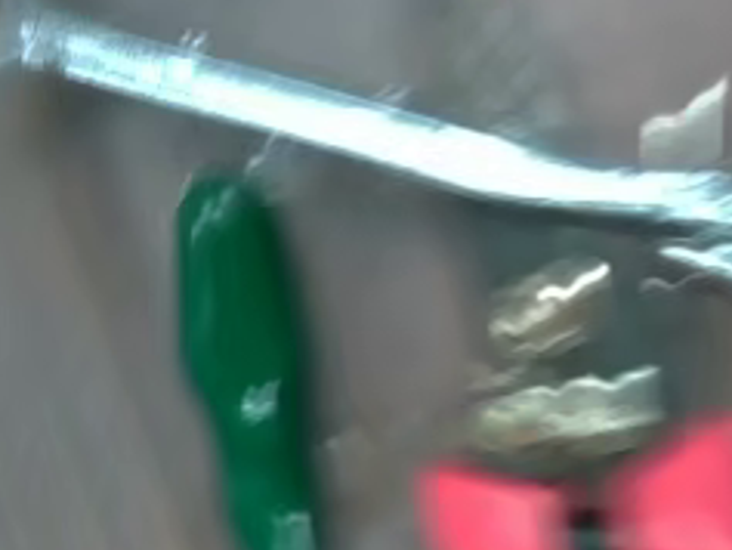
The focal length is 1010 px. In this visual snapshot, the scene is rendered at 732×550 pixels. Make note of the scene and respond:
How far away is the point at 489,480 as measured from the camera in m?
0.14

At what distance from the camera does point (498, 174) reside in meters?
0.15

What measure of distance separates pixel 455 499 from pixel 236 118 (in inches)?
2.67

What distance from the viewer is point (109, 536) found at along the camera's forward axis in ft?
0.55

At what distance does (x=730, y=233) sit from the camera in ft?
0.49

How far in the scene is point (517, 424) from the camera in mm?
156

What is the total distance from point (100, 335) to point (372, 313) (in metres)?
0.04

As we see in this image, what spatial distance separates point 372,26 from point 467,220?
33mm

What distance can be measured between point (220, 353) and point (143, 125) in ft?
0.13

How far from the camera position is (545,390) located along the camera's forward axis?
155 millimetres

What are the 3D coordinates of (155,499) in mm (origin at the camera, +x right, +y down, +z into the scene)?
(-35, 37, 166)

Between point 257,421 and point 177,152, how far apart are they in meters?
0.04

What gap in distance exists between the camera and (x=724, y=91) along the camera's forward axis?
0.15 m

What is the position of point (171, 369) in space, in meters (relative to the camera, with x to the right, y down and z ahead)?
(-0.031, 0.016, 0.164)

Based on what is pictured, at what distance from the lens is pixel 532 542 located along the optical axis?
0.13m

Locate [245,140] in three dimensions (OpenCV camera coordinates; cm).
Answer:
(-1.8, -2.1, 16.1)

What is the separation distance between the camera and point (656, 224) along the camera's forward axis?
0.15 meters

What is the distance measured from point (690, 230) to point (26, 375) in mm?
109
